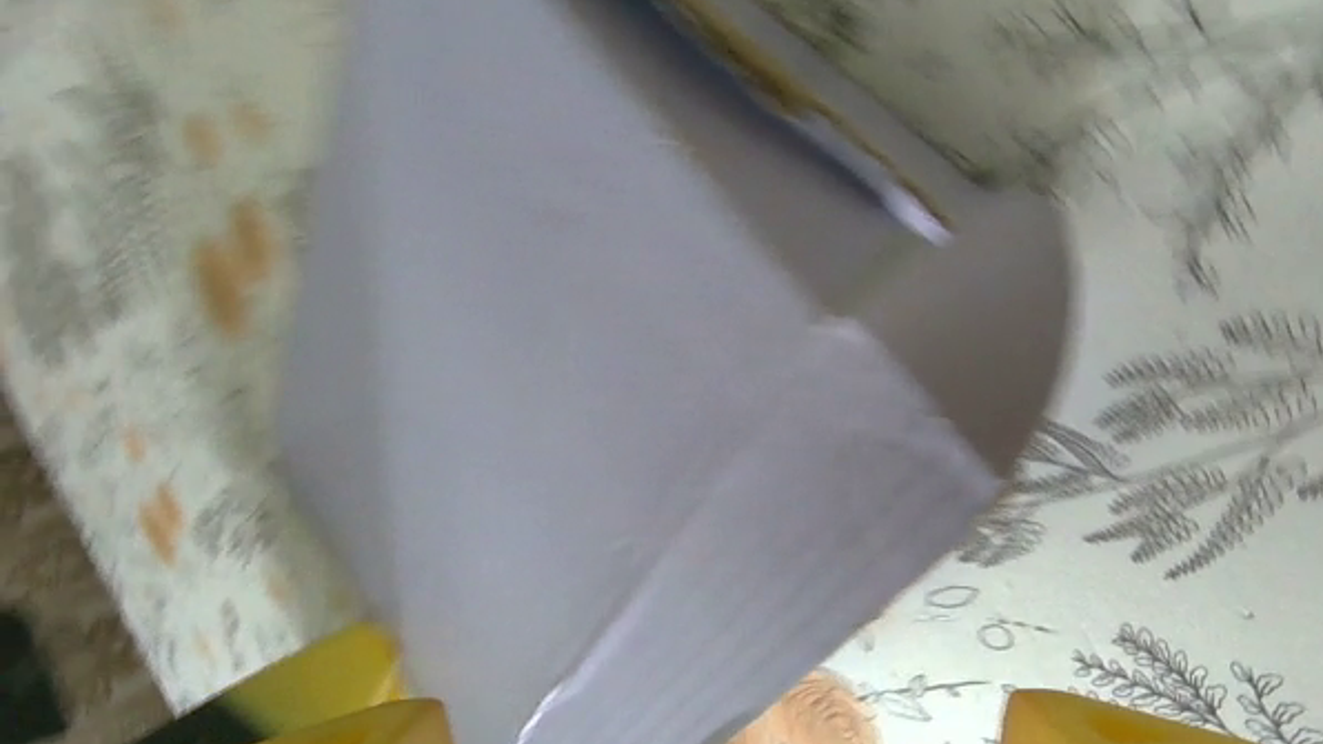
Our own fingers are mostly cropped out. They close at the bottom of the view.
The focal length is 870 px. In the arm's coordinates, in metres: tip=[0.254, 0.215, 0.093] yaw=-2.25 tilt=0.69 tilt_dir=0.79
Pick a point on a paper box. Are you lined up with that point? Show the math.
Paper box: at (644, 403)
Spot straight below the gripper: (859, 617)
Offset right in the picture ≈ -0.042 m
Offset up in the picture ≈ 0.019 m
Picture right, in the arm's axes = (cos(yaw), sin(yaw)) = (cos(-2.25), sin(-2.25)) = (-0.628, -0.778)
Picture up, in the arm's axes = (-sin(yaw), cos(yaw)) = (0.778, -0.628)
Move = offset right · picture right + offset up · picture up = -0.042 · (-0.628, -0.778) + 0.019 · (0.778, -0.628) = (0.041, 0.021) m
Goal = tip + move = (0.254, 0.215) + (0.041, 0.021) = (0.295, 0.236) m
Length of the move = √(0.041² + 0.021²) = 0.046 m
Lined up (within 0.02 m)? 0.046 ≥ 0.02, so no
